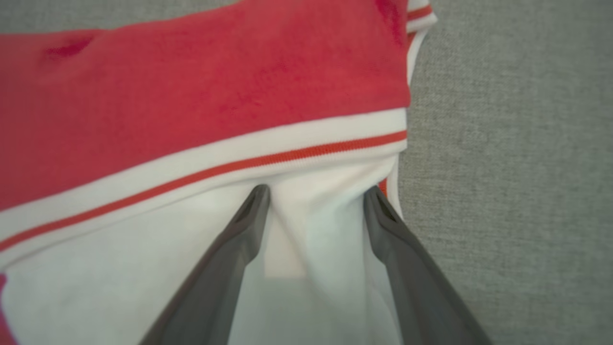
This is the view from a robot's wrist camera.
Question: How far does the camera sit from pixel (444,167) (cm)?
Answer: About 9.3cm from the camera.

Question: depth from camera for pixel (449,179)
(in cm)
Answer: Around 9.3cm.

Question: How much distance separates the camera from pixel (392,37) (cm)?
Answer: Approximately 9.5cm.

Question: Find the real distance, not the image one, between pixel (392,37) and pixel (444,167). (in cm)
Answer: I get 5.7cm.

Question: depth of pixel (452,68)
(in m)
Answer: It's roughly 0.096m from the lens.

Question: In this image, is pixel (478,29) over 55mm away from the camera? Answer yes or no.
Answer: yes

